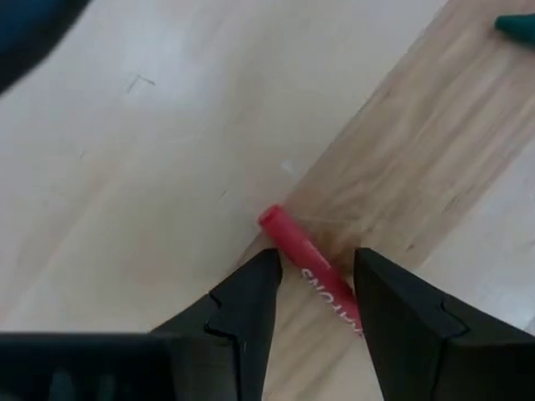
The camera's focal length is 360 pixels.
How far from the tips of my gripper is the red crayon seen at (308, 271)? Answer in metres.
0.014 m
